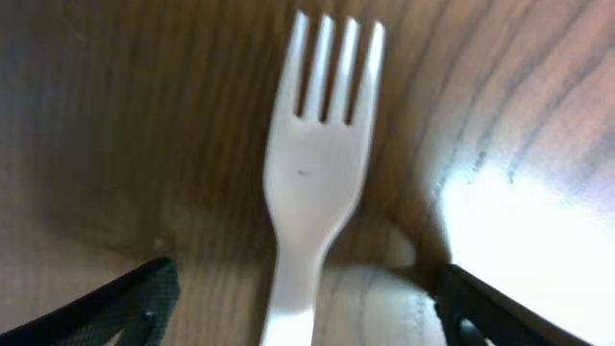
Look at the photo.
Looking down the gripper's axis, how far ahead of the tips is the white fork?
Close to 0.7 cm.
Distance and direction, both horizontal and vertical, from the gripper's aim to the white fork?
0.4 cm to the right and 3.9 cm up, roughly.
